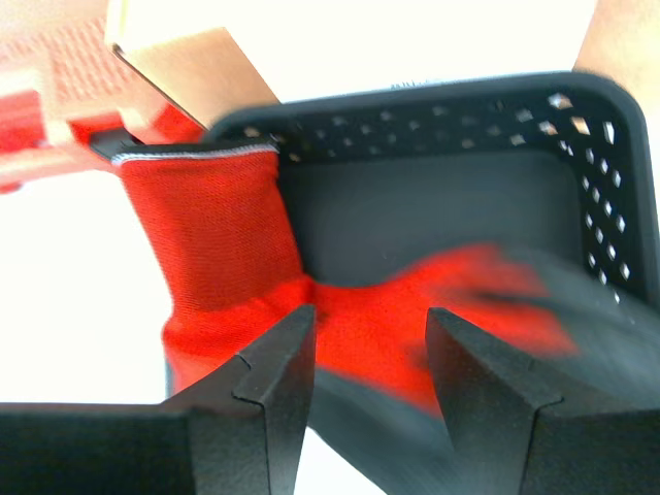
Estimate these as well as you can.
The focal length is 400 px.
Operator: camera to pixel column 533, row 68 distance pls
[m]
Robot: 0.157 m
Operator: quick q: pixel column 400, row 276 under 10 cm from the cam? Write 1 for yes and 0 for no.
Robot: 0
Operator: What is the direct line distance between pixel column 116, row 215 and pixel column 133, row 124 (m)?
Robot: 0.093 m
